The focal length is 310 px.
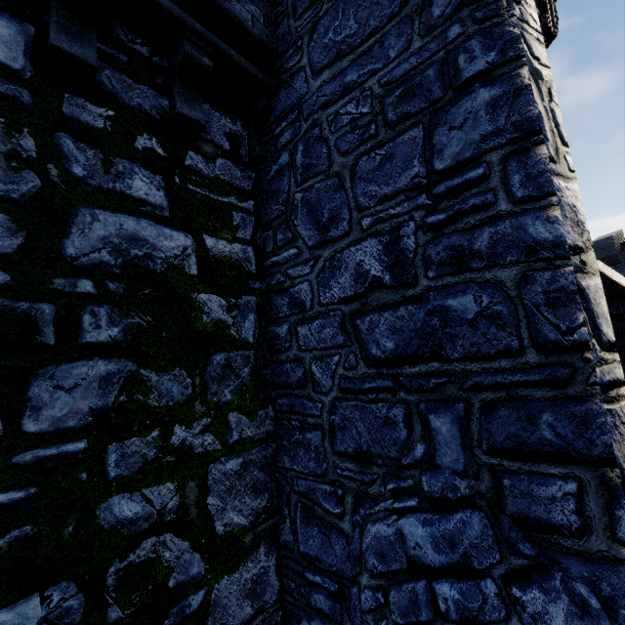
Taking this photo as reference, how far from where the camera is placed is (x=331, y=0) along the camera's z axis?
3396 millimetres

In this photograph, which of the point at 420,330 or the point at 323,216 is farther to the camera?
the point at 323,216

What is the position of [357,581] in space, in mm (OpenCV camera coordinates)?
(388, 2299, 2670)

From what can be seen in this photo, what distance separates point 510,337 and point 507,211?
0.86m

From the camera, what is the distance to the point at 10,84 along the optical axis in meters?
2.37

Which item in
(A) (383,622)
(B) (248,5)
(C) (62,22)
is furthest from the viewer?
(B) (248,5)

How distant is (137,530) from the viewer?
2.47 m

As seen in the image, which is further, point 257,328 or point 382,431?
point 257,328

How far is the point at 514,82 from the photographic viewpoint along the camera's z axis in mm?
2217

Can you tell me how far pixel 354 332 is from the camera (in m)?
2.92

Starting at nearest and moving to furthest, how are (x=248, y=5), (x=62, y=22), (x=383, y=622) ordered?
(x=383, y=622) → (x=62, y=22) → (x=248, y=5)

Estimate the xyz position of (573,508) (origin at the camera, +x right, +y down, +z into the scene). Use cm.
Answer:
(152, 114, 182)

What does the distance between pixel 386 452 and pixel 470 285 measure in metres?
1.51

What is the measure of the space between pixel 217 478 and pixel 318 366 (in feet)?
4.74

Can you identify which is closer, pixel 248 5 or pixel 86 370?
pixel 86 370

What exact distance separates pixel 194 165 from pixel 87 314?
195cm

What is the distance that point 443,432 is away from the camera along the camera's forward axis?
2.32 meters

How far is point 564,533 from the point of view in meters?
1.82

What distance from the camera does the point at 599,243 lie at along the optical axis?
20641mm

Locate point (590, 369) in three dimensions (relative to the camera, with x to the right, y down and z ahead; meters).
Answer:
(1.66, 0.34, 1.87)

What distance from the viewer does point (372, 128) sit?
292 cm

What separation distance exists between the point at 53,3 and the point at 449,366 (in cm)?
429

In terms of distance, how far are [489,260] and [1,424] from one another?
3.44 meters
